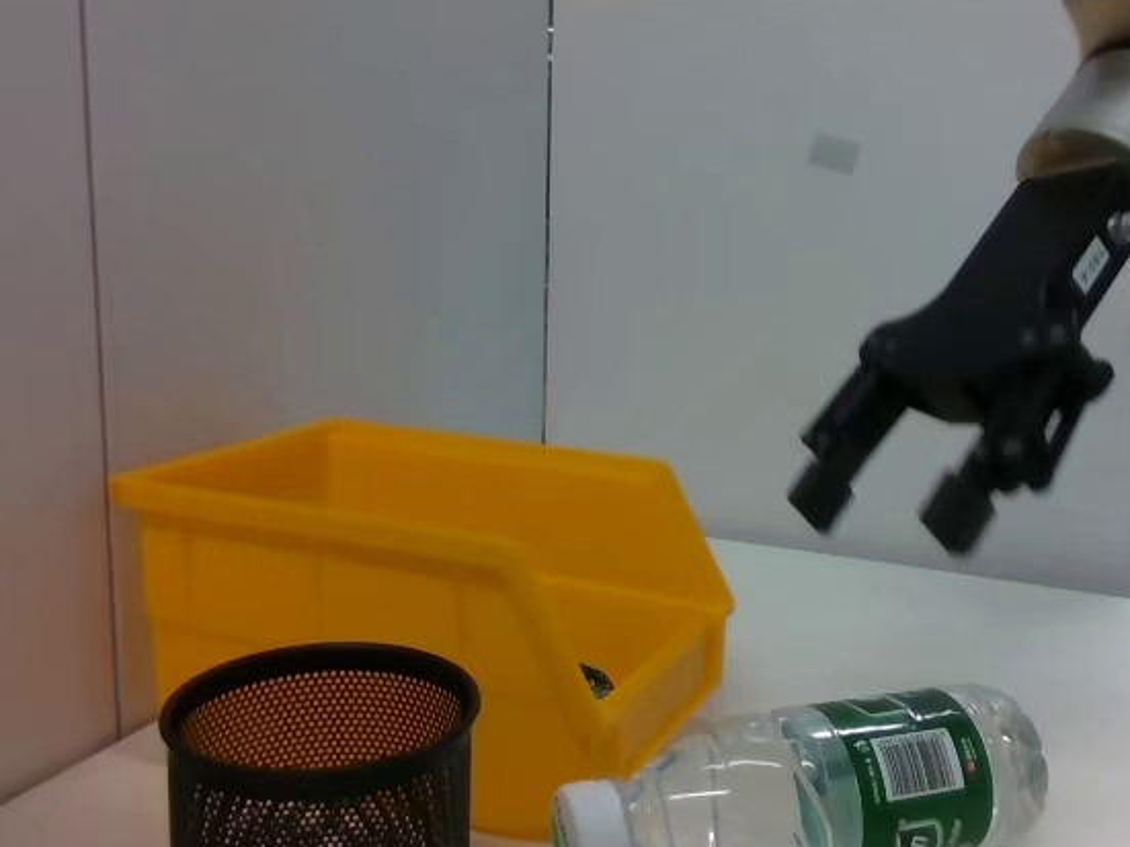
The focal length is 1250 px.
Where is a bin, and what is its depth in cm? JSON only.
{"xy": [335, 558], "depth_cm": 45.9}
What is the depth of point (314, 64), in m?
0.615
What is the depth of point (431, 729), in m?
0.367
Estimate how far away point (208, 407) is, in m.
0.566
